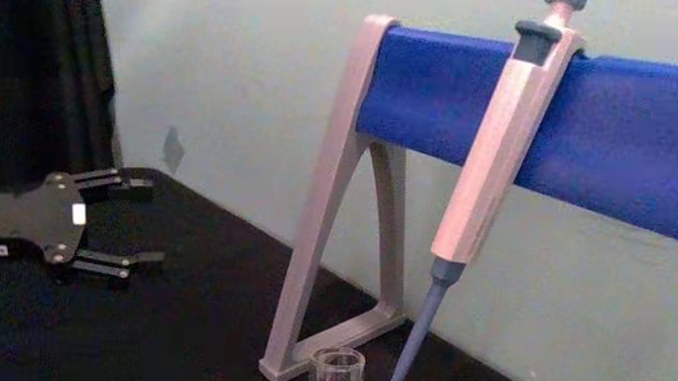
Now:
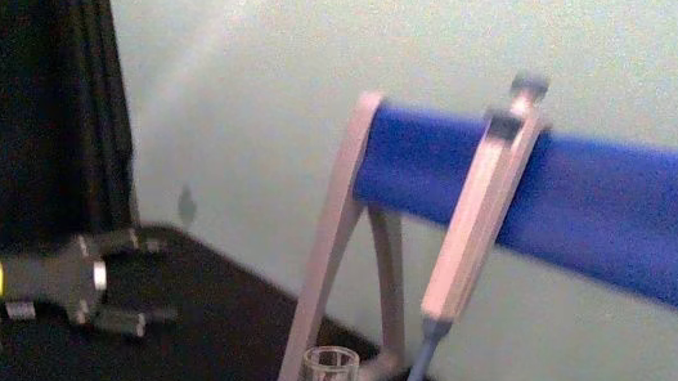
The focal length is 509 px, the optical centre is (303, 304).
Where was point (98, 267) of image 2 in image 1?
[77, 207]
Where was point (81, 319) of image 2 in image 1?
[58, 260]
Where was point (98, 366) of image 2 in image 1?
[80, 313]
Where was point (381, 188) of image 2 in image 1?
[388, 119]
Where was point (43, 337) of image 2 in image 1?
[16, 279]
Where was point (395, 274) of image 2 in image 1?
[396, 220]
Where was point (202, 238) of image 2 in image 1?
[190, 184]
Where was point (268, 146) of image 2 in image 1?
[261, 82]
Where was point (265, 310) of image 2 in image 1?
[256, 259]
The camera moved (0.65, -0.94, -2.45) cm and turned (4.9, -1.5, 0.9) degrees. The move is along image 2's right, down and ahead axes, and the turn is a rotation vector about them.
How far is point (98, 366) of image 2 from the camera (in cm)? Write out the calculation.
Match in image 1: (80, 313)
Lens distortion: small
Corrected for the turn = (80, 313) rotated by (-4.9, 1.5, -0.9) degrees = (95, 360)
Parallax in y = 360 - 366 = -6 px, too small to triangulate
Depth ~ 51.8 cm
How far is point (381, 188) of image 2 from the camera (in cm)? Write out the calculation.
Match in image 1: (388, 119)
Lens distortion: small
Corrected for the turn = (388, 119) rotated by (-4.9, 1.5, -0.9) degrees = (397, 165)
Parallax in y = 165 - 188 = -23 px
Pixels from centre = 165 - 304 = -139 px
Depth = (focal length * move down - pixels from centre * move ahead) / parallax = (509 * (-0.94) - (-139) * (-2.45)) / (-23) = (-478.46 - 340.55) / (-23) = -819.01 / (-23) = 35.6 cm
